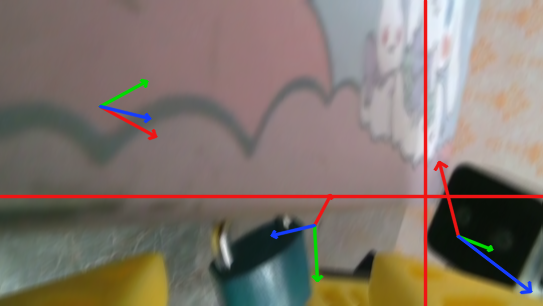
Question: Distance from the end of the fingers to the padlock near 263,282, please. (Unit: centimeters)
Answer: 0.3 centimetres.

